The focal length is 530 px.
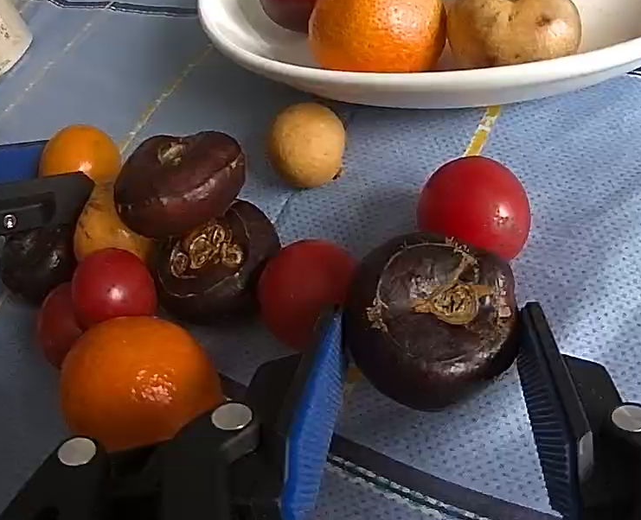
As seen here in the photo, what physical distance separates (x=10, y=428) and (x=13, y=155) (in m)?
0.114

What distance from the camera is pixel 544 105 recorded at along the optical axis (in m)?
0.172

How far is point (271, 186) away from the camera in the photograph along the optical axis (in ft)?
0.634

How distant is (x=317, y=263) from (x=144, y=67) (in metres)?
0.200

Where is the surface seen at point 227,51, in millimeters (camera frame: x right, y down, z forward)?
(-37, -76, 186)

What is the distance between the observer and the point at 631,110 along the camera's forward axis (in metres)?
0.158

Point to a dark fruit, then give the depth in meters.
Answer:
[435,319], 0.112 meters

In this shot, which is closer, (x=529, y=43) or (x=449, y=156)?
(x=529, y=43)

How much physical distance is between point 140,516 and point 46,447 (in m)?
0.117

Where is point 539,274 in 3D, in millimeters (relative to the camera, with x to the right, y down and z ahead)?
(62, 5, 143)

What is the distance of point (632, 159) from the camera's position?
0.150 metres

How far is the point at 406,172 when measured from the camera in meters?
0.178

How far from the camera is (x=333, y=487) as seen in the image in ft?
0.435

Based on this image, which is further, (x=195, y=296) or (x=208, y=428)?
(x=195, y=296)

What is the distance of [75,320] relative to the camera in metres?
0.158

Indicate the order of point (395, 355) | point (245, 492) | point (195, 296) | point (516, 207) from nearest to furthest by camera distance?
point (245, 492)
point (395, 355)
point (516, 207)
point (195, 296)

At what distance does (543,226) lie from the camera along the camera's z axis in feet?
0.495

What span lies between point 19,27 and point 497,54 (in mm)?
384
